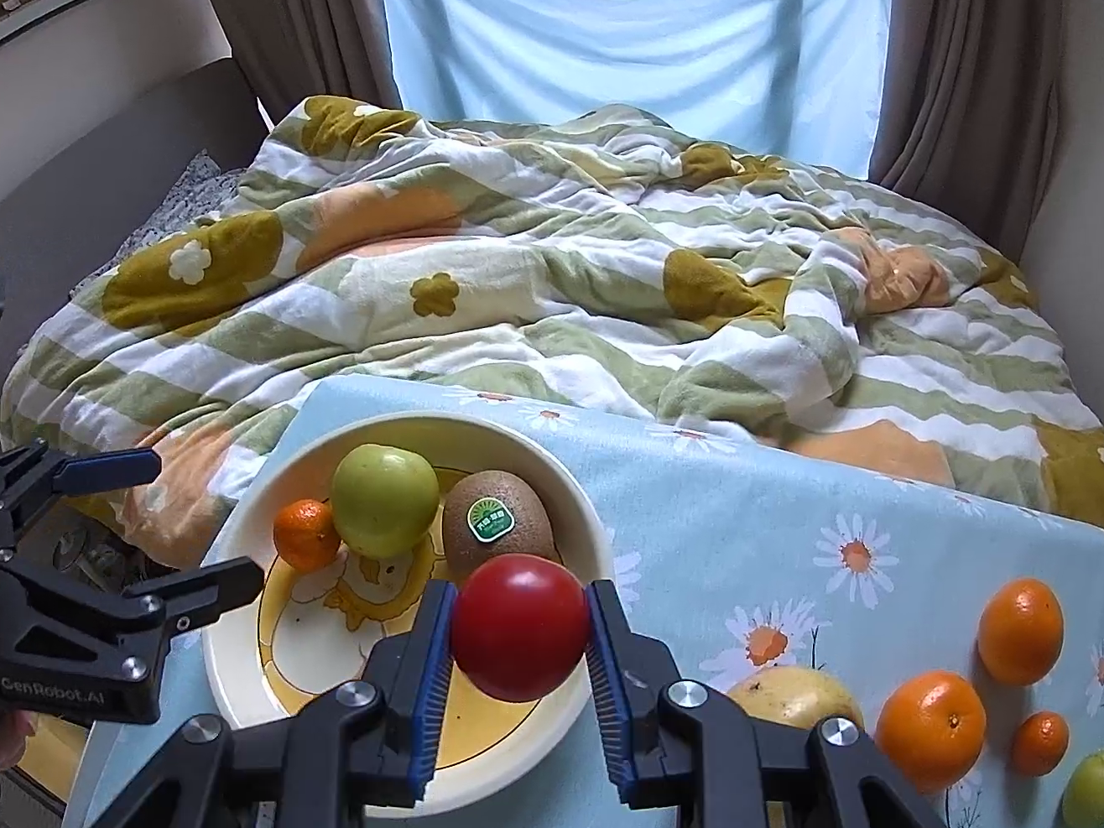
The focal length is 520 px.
Splitting the photo down the middle, which half would be safe to throw away if the green fruit at pixel (386, 490) is needed, right or left? right
Suppose someone insists the green fruit at pixel (386, 490) is not farther from the camera than the small red tomato at pixel (521, 611). Are they wrong or right? wrong
